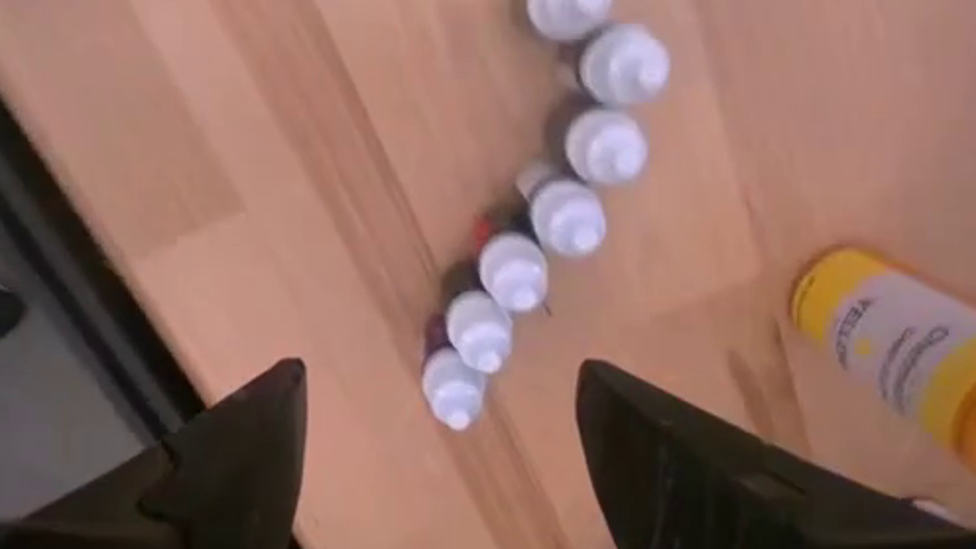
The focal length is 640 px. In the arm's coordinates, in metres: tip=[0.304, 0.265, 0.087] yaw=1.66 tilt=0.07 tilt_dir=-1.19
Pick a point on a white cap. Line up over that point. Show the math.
White cap: pixel (512, 262)
Going straight down, the gripper lands at: (450, 230)
Gap right in the image ≈ 0.014 m
Gap up in the image ≈ 0.004 m
Image right, in the arm's axes = (cos(yaw), sin(yaw)) = (cos(1.66), sin(1.66)) = (-0.089, 0.996)
Image up, in the arm's axes = (-sin(yaw), cos(yaw)) = (-0.996, -0.089)
Move = gap right × image right + gap up × image up = 0.014 × (-0.089, 0.996) + 0.004 × (-0.996, -0.089) = (-0.005, 0.014) m
Target = tip + move = (0.304, 0.265) + (-0.005, 0.014) = (0.299, 0.279) m
Distance to move = √((-0.005)² + 0.014²) = 0.015 m
Lined up before the move (within 0.02 m)? 0.015 < 0.02, so yes
